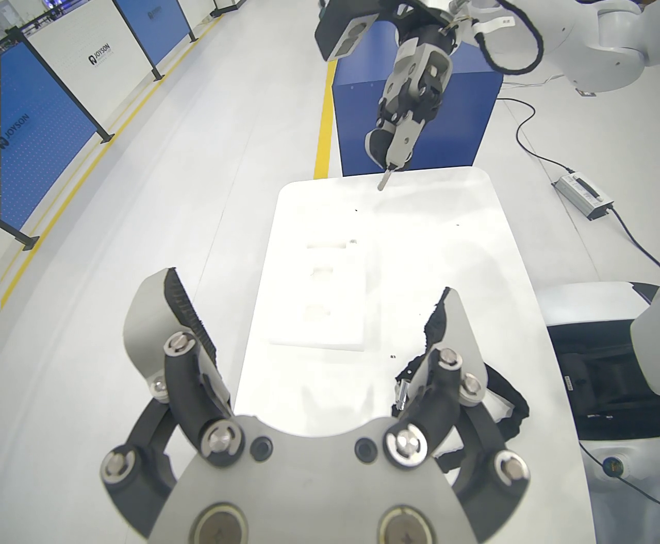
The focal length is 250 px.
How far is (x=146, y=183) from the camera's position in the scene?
6.717 ft

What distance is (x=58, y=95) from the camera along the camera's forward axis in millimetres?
2184

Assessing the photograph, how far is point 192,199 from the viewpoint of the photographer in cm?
181.6

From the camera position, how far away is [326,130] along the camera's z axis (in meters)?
1.925

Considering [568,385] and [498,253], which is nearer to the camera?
[498,253]

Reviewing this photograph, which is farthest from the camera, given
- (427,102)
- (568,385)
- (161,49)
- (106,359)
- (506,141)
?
(161,49)

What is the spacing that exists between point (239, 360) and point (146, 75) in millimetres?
4412

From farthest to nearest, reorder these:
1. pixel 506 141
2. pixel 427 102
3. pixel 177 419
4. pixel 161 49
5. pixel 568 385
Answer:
pixel 161 49, pixel 506 141, pixel 568 385, pixel 427 102, pixel 177 419

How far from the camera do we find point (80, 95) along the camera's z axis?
2419mm

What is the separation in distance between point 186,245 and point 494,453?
178.5cm

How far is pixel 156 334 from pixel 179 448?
1.309 meters

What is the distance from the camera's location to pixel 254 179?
178.8cm

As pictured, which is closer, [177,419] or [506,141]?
[177,419]

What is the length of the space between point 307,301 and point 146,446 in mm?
471

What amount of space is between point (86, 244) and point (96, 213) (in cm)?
35.1

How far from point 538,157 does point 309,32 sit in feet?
10.931

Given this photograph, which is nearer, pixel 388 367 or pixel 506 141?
pixel 388 367

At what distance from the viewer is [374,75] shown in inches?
24.03

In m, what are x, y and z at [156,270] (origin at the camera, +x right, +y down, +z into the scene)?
(-1.011, -0.038, 1.538)

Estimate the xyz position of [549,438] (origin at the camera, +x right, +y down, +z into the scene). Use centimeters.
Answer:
(37.6, 26.2, 36.3)

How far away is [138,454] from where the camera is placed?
0.063 metres

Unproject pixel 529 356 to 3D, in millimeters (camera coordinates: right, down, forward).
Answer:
(389, 146, 429)

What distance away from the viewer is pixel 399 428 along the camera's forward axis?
6.1cm
